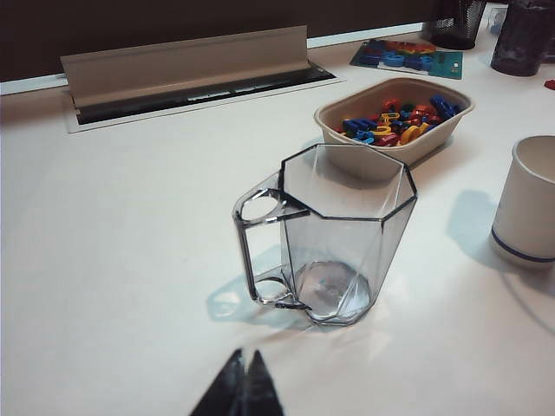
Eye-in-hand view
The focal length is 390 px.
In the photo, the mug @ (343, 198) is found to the right of the gripper.
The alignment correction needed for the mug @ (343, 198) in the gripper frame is 4.8 cm to the right and 4.6 cm down.
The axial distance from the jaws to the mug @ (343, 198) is 17.7 cm.
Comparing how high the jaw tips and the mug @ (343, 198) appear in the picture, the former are lower.
